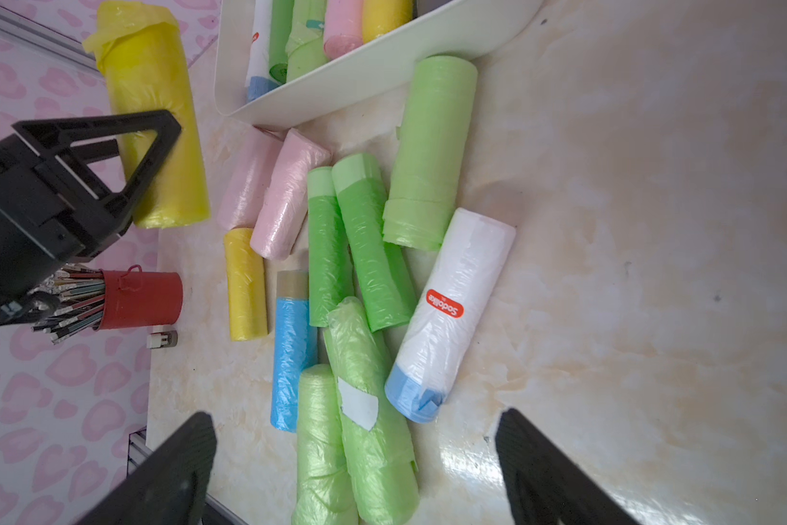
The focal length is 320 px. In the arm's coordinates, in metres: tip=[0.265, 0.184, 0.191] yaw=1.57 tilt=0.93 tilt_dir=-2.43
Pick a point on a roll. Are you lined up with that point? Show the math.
Roll: at (153, 81)
Spot straight below the gripper: (517, 363)
Gap right in the picture ≈ -0.148 m
Gap up in the picture ≈ 0.166 m
Picture right, in the arm's axes = (cos(yaw), sin(yaw)) = (cos(1.57), sin(1.57)) = (0.001, 1.000)
Picture up, in the arm's axes = (-sin(yaw), cos(yaw)) = (-1.000, 0.001)
Move = gap right · picture right + gap up · picture up = -0.148 · (0.001, 1.000) + 0.166 · (-1.000, 0.001) = (-0.166, -0.148) m
Goal = tip + move = (0.265, 0.184) + (-0.166, -0.148) = (0.099, 0.036) m
Length of the move = √((-0.166)² + (-0.148)²) = 0.222 m
Lined up (within 0.02 m)? 0.222 ≥ 0.02, so no
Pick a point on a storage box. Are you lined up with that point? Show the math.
Storage box: at (390, 67)
Spot straight below the gripper: (517, 363)
Gap right in the picture ≈ -0.065 m
Gap up in the picture ≈ 0.219 m
Picture right, in the arm's axes = (cos(yaw), sin(yaw)) = (cos(1.57), sin(1.57)) = (0.001, 1.000)
Picture up, in the arm's axes = (-sin(yaw), cos(yaw)) = (-1.000, 0.001)
Move = gap right · picture right + gap up · picture up = -0.065 · (0.001, 1.000) + 0.219 · (-1.000, 0.001) = (-0.219, -0.065) m
Goal = tip + move = (0.265, 0.184) + (-0.219, -0.065) = (0.046, 0.119) m
Length of the move = √((-0.219)² + (-0.065)²) = 0.228 m
Lined up (within 0.02 m)? 0.228 ≥ 0.02, so no
